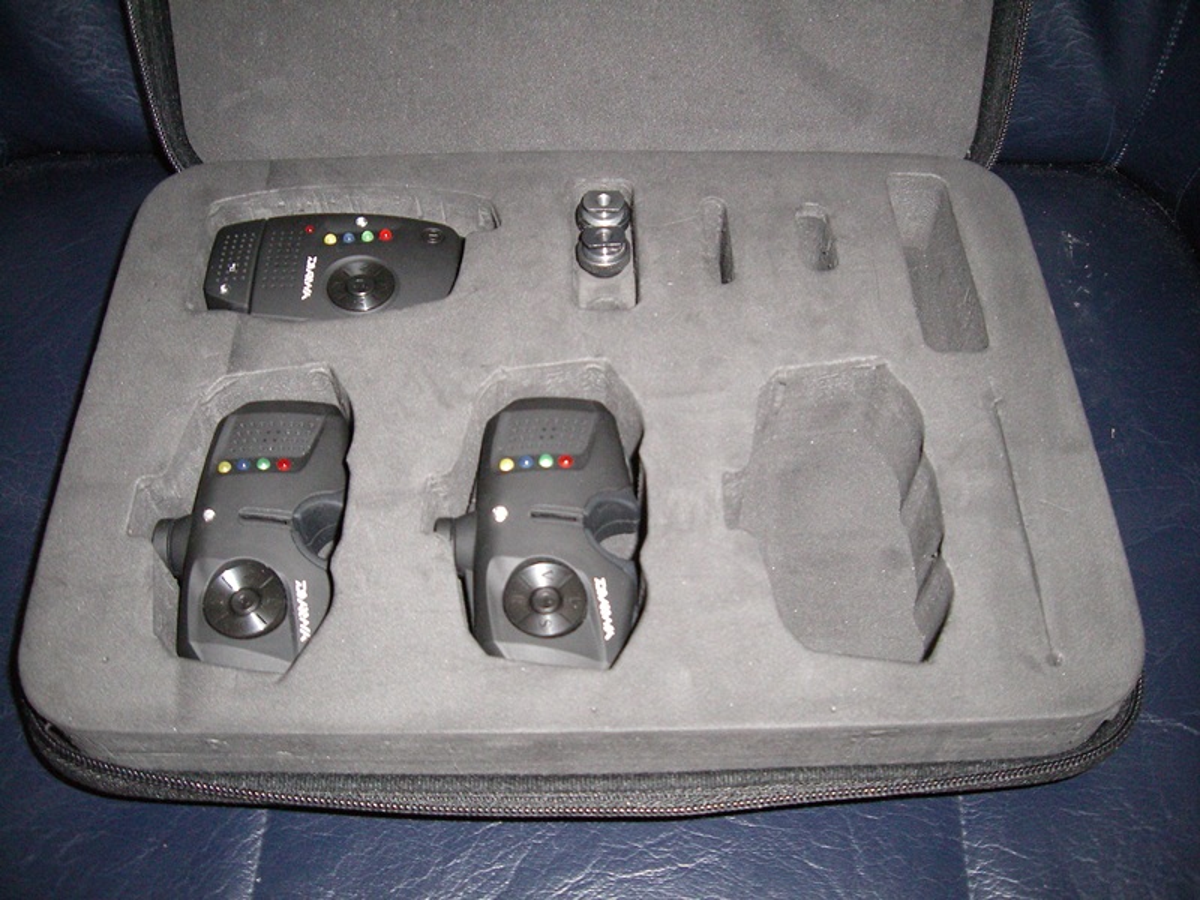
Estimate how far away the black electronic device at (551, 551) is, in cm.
49.7
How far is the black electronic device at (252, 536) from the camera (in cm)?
49.7
